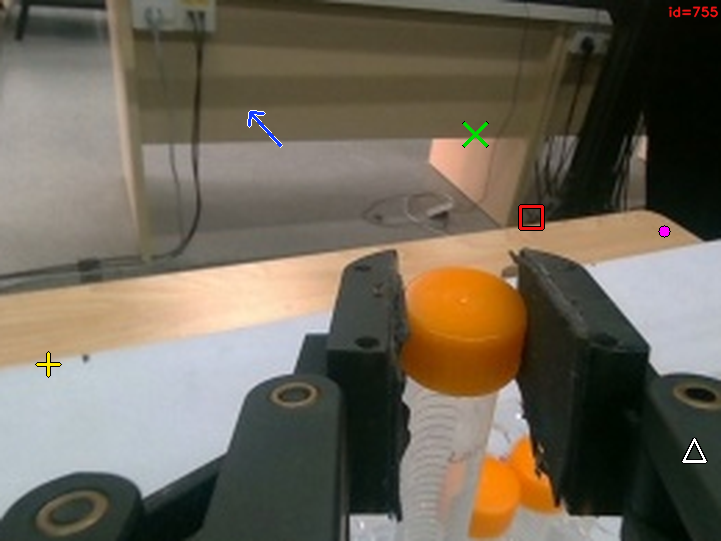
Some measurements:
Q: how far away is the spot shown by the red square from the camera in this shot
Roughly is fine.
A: Around 1.9 metres.
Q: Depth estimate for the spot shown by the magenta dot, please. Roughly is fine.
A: Around 0.6 metres.
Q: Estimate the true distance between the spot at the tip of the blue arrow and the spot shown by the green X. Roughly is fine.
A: Around 0.6 metres.
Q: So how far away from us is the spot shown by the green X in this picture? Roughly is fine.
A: Around 1.7 metres.
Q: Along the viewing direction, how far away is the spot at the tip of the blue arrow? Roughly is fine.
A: Around 1.5 metres.
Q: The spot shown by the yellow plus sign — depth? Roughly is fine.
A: Around 0.3 metres.
